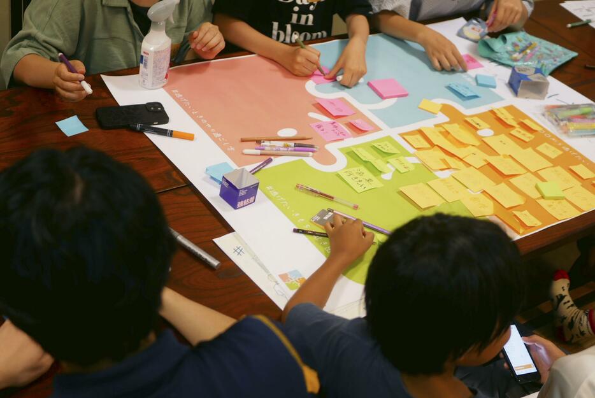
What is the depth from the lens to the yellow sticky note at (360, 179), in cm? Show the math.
Opposite edges: (337, 172), (382, 186)
Real size parallel to the image plane ≈ 10.2 cm
Apparent size = √((382 - 337)² + (186 - 172)²) = 47 px
Focal length ≈ 620 px
Distance from the camera = focal length × real size / apparent size = 620 × 10.2 / 47 = 134.6 cm
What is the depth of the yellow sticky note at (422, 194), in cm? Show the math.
Opposite edges: (399, 188), (444, 201)
Real size parallel to the image plane ≈ 10.2 cm
Apparent size = √((444 - 399)² + (201 - 188)²) = 47 px
Distance from the camera = focal length × real size / apparent size = 620 × 10.2 / 47 = 134.6 cm
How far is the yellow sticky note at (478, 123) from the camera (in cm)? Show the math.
Opposite edges: (466, 116), (485, 129)
Real size parallel to the image plane ≈ 6.0 cm
Apparent size = √((485 - 466)² + (129 - 116)²) = 23 px
Distance from the camera = focal length × real size / apparent size = 620 × 6.0 / 23 = 161.7 cm
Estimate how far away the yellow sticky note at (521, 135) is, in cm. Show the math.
Opposite edges: (512, 129), (531, 140)
Real size parallel to the image plane ≈ 5.7 cm
Apparent size = √((531 - 512)² + (140 - 129)²) = 22 px
Distance from the camera = focal length × real size / apparent size = 620 × 5.7 / 22 = 160.6 cm
